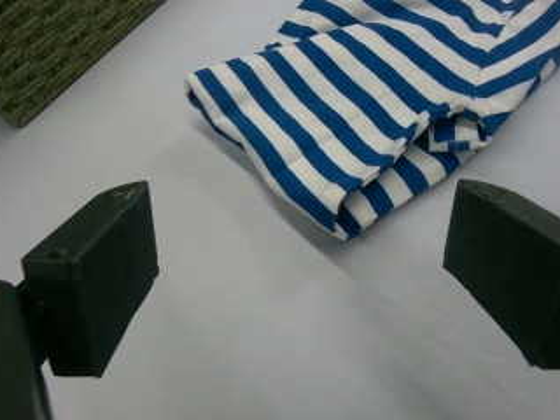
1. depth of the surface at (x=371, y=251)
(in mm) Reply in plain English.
The surface at (x=371, y=251) has a depth from the camera of 172 millimeters.
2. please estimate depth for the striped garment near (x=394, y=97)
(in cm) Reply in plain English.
From where the picture was taken, the striped garment near (x=394, y=97) is about 18.9 centimeters away.
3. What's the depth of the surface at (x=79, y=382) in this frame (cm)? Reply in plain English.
The surface at (x=79, y=382) lies at roughly 18.4 centimeters from the camera.
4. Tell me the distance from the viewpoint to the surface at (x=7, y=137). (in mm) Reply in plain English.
The z-distance from the camera to the surface at (x=7, y=137) is 322 millimeters.
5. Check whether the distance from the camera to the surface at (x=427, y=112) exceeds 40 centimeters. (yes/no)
no
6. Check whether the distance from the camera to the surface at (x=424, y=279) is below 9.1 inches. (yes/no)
yes
